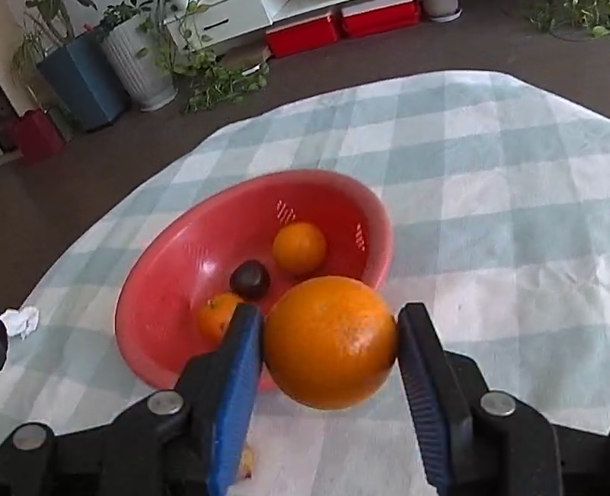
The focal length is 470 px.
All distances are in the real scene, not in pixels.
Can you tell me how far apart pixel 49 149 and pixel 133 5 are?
1.07 metres

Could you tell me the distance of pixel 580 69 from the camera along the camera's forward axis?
1.23 meters

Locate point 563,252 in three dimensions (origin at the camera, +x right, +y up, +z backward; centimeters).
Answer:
(17.0, -0.7, -27.5)

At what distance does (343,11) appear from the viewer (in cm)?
193.0

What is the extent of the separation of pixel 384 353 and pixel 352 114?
435mm

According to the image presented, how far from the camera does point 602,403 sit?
0.649ft

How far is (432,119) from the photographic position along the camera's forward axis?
0.44 metres

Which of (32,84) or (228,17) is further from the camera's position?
(32,84)

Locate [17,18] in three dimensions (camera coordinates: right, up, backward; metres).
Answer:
(-1.996, 1.489, -2.461)

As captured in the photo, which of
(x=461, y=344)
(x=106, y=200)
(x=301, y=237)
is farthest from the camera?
(x=106, y=200)

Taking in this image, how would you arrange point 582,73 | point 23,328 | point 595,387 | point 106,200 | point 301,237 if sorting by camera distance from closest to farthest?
point 595,387 < point 301,237 < point 23,328 < point 582,73 < point 106,200

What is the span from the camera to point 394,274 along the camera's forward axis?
322 millimetres

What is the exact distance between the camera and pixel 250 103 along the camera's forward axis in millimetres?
1902

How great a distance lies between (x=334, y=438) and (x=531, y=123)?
1.044 feet

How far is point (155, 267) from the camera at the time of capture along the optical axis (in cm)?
34.8

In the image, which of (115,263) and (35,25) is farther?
(35,25)

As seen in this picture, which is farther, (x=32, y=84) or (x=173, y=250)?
(x=32, y=84)

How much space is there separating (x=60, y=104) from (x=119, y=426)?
3113mm

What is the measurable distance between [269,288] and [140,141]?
2001 mm

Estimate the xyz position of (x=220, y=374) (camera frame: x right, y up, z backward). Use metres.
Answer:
(-0.018, -0.027, -0.095)

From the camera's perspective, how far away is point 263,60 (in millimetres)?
2127

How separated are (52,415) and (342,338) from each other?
34.4 cm

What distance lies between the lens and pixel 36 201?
2.17m
